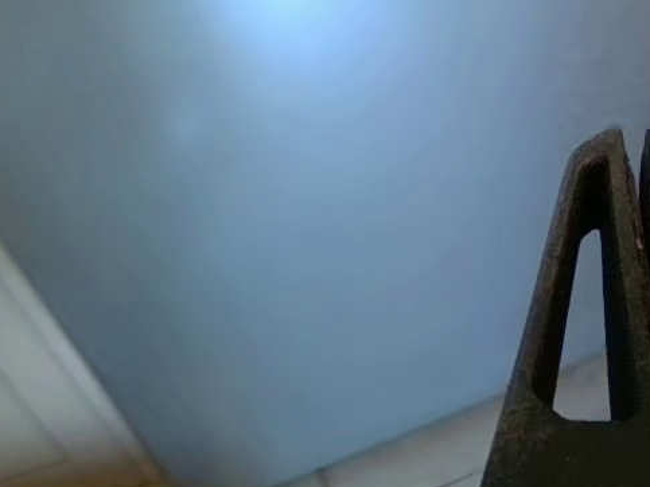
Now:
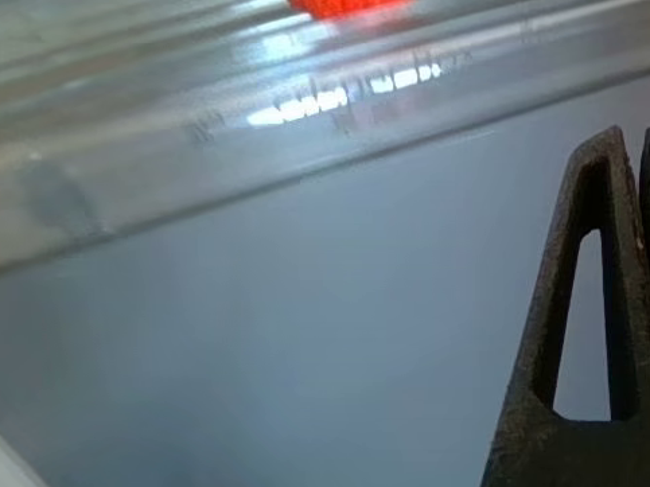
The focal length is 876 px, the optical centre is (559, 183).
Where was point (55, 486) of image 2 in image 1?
[52, 300]
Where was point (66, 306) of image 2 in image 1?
[59, 74]
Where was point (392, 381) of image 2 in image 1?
[398, 218]
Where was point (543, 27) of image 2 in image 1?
out of view
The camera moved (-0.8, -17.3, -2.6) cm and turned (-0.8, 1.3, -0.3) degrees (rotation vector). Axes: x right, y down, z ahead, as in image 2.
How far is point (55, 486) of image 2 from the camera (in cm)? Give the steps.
Same point in image 1: (52, 300)
Lens distortion: small
Without the rotation = (52, 300) rotated by (0.8, -1.3, 0.3) degrees = (25, 286)
Disparity in y = 286 - 486 = -200 px
Pixels from centre = 286 - 183 = 103 px
Depth = (focal length × move down - pixels from centre × move ahead) / disparity = (876 × (-17.3) - 103 × (-2.6)) / (-200) = (-15154.8 - (-267.8)) / (-200) = -14887 / (-200) = 74.4 cm
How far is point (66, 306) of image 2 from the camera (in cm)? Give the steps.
Same point in image 1: (59, 74)
Lens distortion: small
Without the rotation = (59, 74) rotated by (0.8, -1.3, 0.3) degrees = (32, 57)
Disparity in y = 57 - 306 = -249 px
Pixels from centre = 57 - 183 = -126 px
Depth = (focal length × move down - pixels from centre × move ahead) / disparity = (876 × (-17.3) - (-126) × (-2.6)) / (-249) = (-15154.8 - 327.6) / (-249) = -15482.4 / (-249) = 62.2 cm
